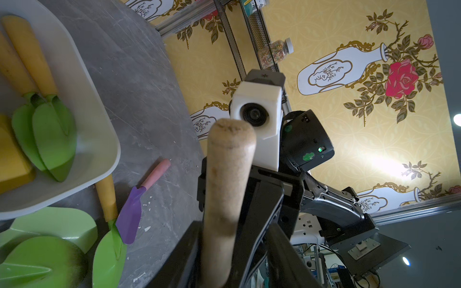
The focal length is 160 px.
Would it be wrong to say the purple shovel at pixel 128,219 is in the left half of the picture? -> No.
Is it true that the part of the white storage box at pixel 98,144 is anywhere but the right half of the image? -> Yes.
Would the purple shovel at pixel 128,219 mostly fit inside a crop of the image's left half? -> Yes.
